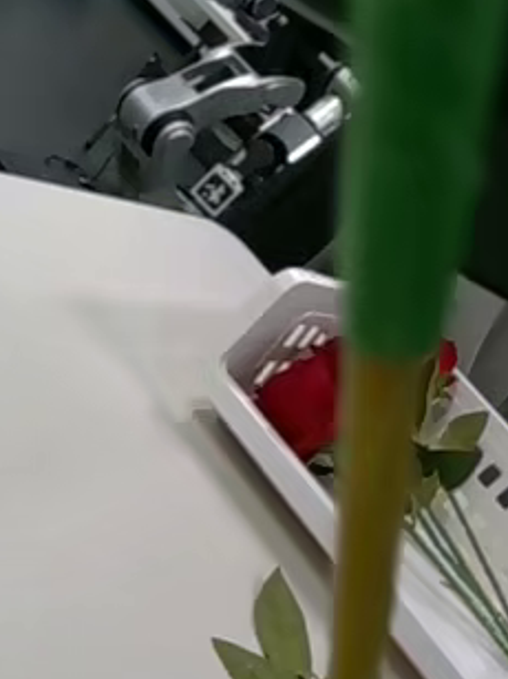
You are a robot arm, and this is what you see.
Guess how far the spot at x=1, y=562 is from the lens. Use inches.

Estimated at 15.3 inches.

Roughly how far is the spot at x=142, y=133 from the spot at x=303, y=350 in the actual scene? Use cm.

Close to 151.2 centimetres.

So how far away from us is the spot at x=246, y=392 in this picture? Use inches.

The depth is 26.1 inches.

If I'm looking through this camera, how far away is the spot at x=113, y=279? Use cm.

About 70.3 centimetres.

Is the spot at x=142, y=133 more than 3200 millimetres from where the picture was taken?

No

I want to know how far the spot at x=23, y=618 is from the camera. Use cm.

37.3 centimetres, roughly.

